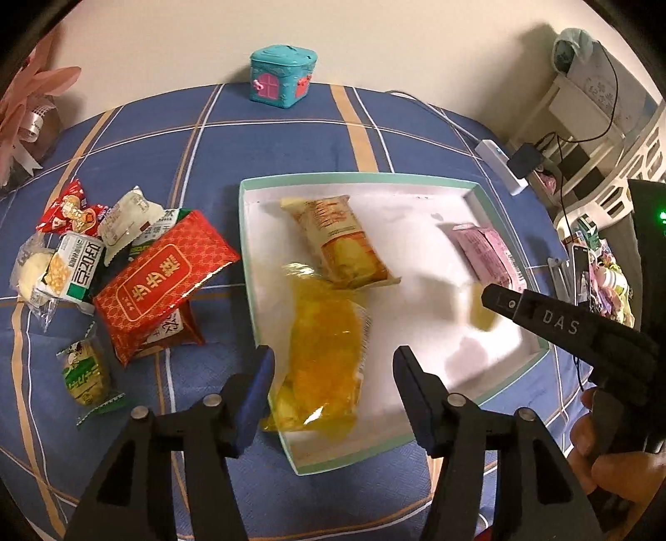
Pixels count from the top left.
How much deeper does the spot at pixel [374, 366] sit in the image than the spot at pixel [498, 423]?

~0.125 meters

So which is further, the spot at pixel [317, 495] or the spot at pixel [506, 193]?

the spot at pixel [506, 193]

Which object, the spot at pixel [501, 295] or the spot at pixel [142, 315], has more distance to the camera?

the spot at pixel [501, 295]

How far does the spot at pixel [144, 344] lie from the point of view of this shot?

~0.137 meters

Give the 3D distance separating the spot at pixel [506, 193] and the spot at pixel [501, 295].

~0.288 meters

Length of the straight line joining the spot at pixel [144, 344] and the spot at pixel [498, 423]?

~0.198 meters

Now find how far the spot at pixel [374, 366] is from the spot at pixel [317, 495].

~0.112 meters

